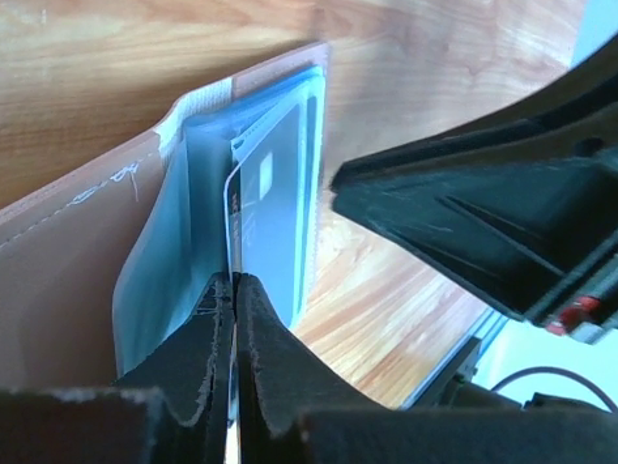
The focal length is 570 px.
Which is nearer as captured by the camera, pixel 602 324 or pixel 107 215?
pixel 107 215

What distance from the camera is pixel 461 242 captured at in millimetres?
210

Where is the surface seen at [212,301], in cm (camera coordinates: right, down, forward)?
(-2.1, 1.5, 11.9)

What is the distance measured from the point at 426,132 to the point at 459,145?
0.12 m

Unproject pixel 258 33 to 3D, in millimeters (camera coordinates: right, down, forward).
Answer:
(-16, -59, 167)

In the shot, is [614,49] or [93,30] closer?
[93,30]

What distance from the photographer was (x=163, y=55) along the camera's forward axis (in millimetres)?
137

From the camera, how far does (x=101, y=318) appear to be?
0.13 m

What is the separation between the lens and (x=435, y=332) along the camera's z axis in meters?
0.47

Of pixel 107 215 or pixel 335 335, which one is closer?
pixel 107 215

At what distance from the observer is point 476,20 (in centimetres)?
33.6

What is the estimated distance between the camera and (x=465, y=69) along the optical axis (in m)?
0.34

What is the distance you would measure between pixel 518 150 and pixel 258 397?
0.14 meters

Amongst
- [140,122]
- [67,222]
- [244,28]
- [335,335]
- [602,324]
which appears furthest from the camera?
[335,335]

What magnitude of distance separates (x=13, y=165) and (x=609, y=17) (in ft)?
2.36

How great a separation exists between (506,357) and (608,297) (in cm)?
62.6

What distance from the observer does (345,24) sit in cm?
21.0

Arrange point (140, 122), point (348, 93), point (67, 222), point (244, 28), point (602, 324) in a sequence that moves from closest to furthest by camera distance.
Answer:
point (67, 222), point (140, 122), point (244, 28), point (602, 324), point (348, 93)

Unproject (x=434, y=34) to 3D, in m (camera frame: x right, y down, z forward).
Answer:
(0.061, -0.098, 0.288)

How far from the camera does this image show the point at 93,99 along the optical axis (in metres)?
0.12

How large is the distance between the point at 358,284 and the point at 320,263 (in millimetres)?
52

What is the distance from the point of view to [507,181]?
0.633ft

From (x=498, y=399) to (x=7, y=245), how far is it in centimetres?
48.2
